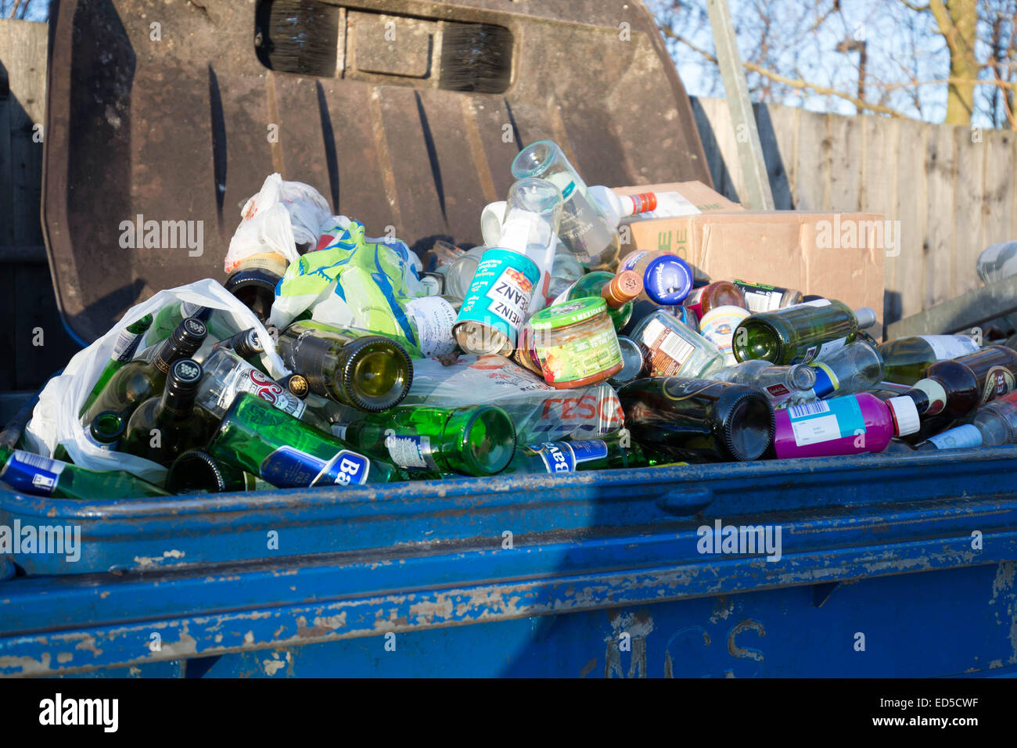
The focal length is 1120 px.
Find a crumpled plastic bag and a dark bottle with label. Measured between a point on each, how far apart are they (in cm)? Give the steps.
Crumpled plastic bag: pixel (92, 363), depth ≈ 98.1 cm
Dark bottle with label: pixel (288, 449), depth ≈ 89.3 cm
Difference in the image plane ≈ 20.0 cm
Depth difference = 98.1 - 89.3 = 8.8 cm
Total distance = √(difference in the image plane² + depth difference²) = √(20.0² + 8.8²) = 21.9 cm
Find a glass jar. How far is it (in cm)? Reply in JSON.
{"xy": [576, 343], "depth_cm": 101.7}
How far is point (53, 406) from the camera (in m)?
0.955
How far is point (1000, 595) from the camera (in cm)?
96.2
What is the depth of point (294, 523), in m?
0.792
